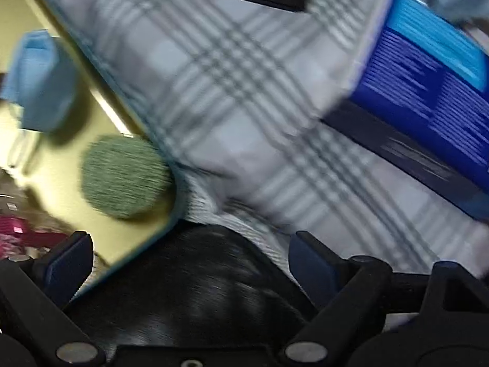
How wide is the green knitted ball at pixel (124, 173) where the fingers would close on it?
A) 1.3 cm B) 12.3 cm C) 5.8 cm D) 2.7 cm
C
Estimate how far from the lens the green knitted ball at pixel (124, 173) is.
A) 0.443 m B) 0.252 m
B
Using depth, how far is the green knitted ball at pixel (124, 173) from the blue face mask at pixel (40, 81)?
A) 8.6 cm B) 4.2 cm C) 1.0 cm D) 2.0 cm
A
